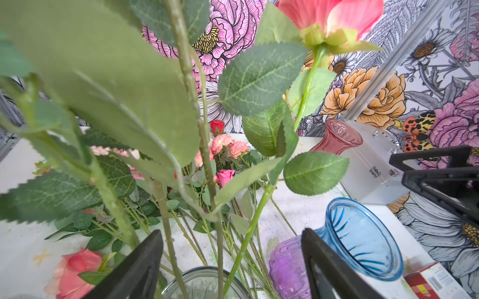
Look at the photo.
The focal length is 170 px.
[request] Quick check: is the pink vase at [341, 138] more than 37 inches away from the fingertips on the gripper, as the crow flies? Yes or no?
[reply] No.
[request] Is the gripper positioned right of where the blue vase at [355, 233] is? Yes or no?
[reply] No.
[request] From where the camera sits, is the pink vase at [341, 138] closer or farther than the blue vase at [355, 233]?
[reply] Farther.
[request] Direction in the image for moving the blue vase at [355, 233] to the pink vase at [341, 138]? Answer up or down.
[reply] Up.
